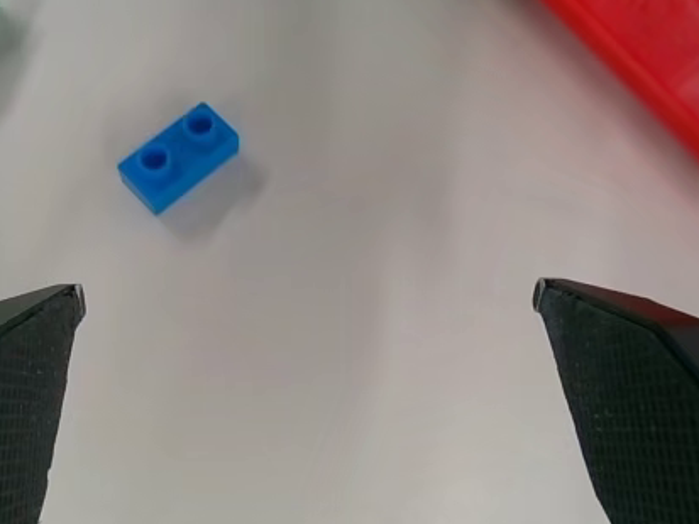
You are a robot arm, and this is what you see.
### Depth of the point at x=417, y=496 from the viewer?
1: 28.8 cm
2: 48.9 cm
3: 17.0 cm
3: 17.0 cm

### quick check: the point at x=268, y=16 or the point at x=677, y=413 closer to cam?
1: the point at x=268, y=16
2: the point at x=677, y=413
2: the point at x=677, y=413

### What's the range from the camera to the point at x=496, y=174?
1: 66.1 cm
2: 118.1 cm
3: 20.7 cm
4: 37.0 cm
3: 20.7 cm

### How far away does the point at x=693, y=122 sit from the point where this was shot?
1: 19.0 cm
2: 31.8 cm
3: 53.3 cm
1: 19.0 cm

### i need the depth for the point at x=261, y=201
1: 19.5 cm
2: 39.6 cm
1: 19.5 cm

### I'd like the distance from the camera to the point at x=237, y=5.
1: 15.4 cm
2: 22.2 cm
2: 22.2 cm

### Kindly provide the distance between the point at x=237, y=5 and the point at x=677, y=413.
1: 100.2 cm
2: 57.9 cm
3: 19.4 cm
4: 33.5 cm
3: 19.4 cm

